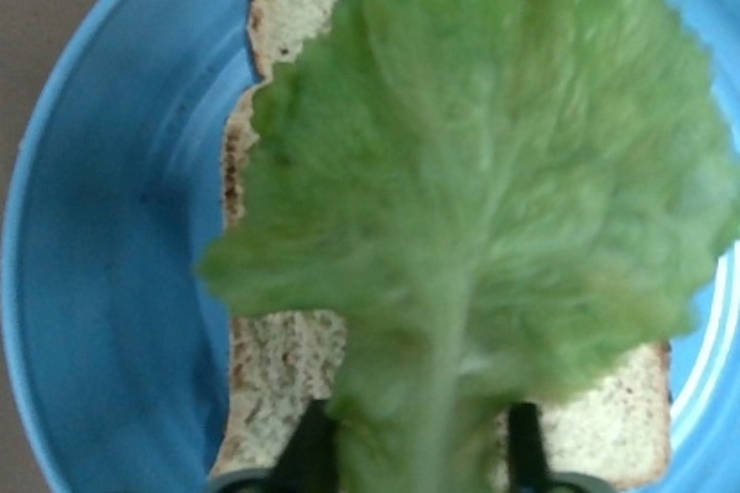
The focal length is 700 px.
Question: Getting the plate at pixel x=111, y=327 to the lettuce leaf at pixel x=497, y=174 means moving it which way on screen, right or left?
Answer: Right.

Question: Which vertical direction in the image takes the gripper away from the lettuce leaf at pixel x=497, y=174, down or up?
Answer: Down.

